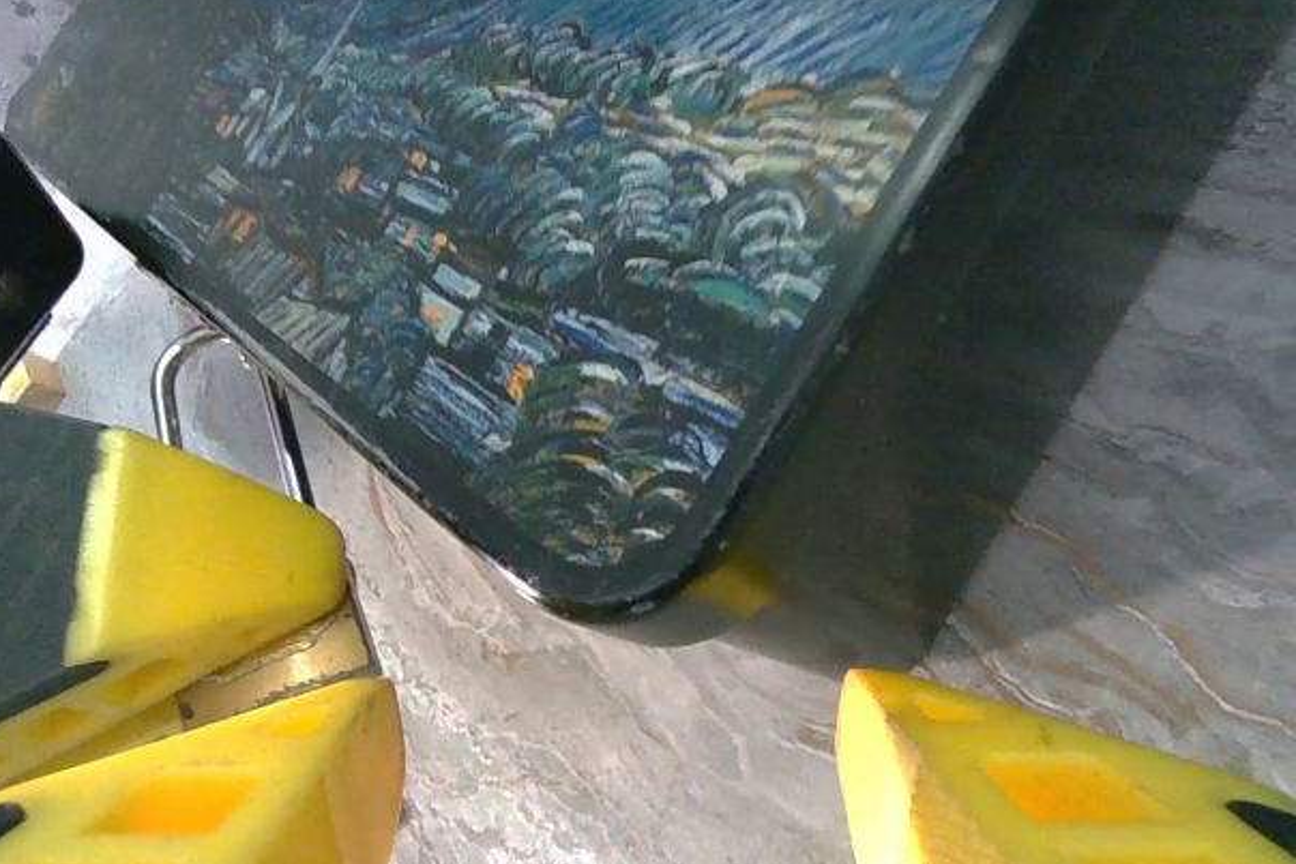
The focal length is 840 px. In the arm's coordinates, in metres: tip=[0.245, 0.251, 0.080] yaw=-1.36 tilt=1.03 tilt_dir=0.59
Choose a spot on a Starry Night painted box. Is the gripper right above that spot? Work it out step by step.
Starry Night painted box: at (550, 174)
Where the gripper would land: (818, 753)
Error right in the image ≈ 0.007 m (as if seen from straight overhead; perspective puts the point's pixel left of the landing spot)
Error up in the image ≈ 0.057 m
Image right, in the arm's axes = (cos(yaw), sin(yaw)) = (cos(-1.36), sin(-1.36)) = (0.209, -0.978)
Image up, in the arm's axes = (-sin(yaw), cos(yaw)) = (0.978, 0.209)
Move = error right × image right + error up × image up = 0.007 × (0.209, -0.978) + 0.057 × (0.978, 0.209) = (0.057, 0.005) m
New position = tip + move = (0.245, 0.251) + (0.057, 0.005) = (0.302, 0.256) m
Length of the move = √(0.057² + 0.005²) = 0.057 m
Lined up (within 0.02 m)? 0.057 ≥ 0.02, so no
